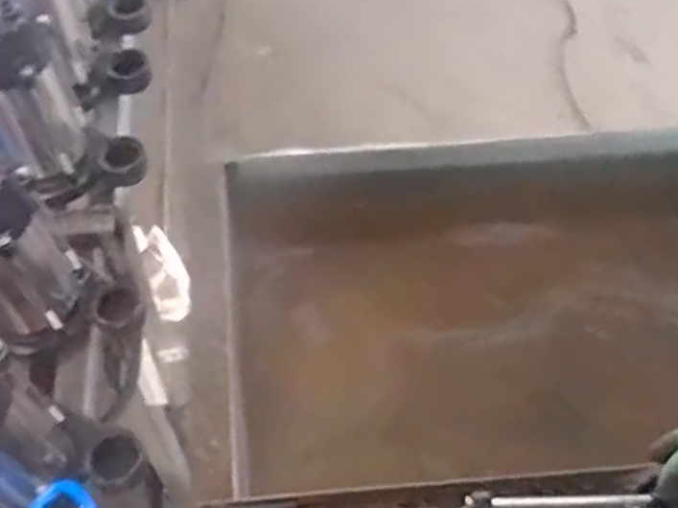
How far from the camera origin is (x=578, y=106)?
2.101 metres

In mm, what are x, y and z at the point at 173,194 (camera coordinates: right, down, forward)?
(-379, -136, 1654)

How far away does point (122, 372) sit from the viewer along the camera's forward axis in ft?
2.888

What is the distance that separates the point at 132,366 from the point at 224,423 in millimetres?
218

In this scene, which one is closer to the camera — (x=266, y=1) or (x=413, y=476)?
(x=413, y=476)

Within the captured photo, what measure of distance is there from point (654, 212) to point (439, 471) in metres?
0.465

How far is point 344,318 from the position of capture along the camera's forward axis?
100.1cm

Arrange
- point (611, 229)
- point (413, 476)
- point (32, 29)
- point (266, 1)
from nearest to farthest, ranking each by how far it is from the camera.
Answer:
point (32, 29)
point (413, 476)
point (611, 229)
point (266, 1)

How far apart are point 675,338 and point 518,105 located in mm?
1325

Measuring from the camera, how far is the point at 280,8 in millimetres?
2119

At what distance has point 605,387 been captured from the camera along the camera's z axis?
3.156 ft

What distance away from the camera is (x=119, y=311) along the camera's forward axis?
75.6 cm

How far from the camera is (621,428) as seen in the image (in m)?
0.958

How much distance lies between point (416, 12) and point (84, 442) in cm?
175.5

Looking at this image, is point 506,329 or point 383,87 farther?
point 383,87

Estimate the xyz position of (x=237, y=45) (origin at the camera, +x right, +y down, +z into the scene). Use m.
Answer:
(-0.293, -0.594, 2.113)

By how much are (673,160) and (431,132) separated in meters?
1.212

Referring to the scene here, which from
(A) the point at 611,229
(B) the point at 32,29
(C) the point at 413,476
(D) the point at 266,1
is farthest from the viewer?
(D) the point at 266,1

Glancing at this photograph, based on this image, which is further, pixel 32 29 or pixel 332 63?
pixel 332 63

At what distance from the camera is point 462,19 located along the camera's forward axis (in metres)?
2.141

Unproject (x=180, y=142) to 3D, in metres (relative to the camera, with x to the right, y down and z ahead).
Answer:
(-0.395, -0.277, 1.813)

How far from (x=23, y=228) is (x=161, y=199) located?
100.2cm

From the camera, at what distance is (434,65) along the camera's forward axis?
84.42 inches
